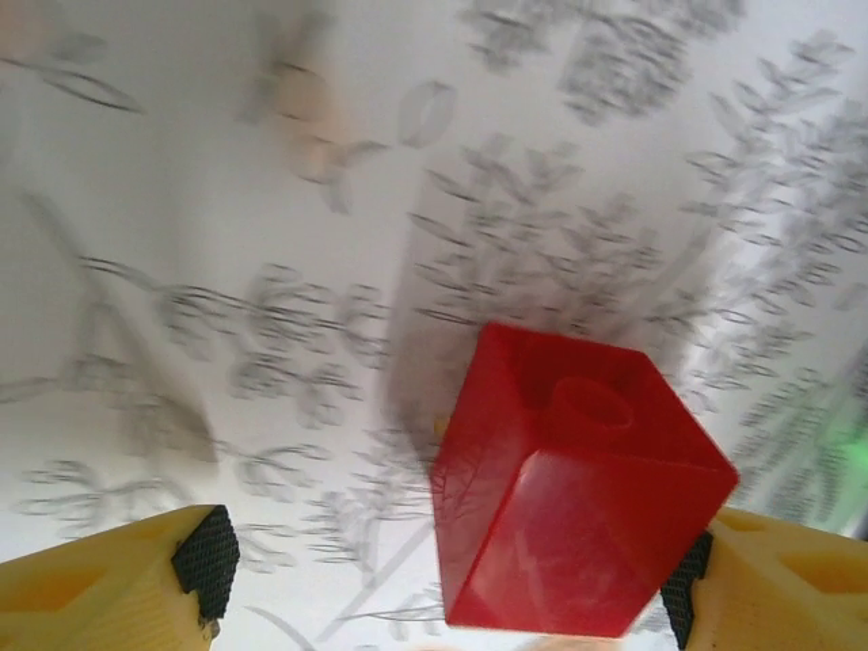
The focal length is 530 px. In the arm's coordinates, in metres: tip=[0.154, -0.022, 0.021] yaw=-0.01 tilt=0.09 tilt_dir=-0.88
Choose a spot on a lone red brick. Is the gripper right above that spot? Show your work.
Lone red brick: at (583, 495)
Where the gripper would land: (444, 526)
Error right in the image ≈ 0.018 m
Error up in the image ≈ 0.021 m
Image right, in the arm's axes = (cos(yaw), sin(yaw)) = (cos(-0.01), sin(-0.01)) = (1.000, -0.010)
Image up, in the arm's axes = (-sin(yaw), cos(yaw)) = (0.010, 1.000)
Move = error right × image right + error up × image up = 0.018 × (1.000, -0.010) + 0.021 × (0.010, 1.000) = (0.018, 0.021) m
Goal = tip + move = (0.154, -0.022) + (0.018, 0.021) = (0.172, -0.001) m
Length of the move = √(0.018² + 0.021²) = 0.028 m
Lined up (within 0.02 m)? 0.028 ≥ 0.02, so no
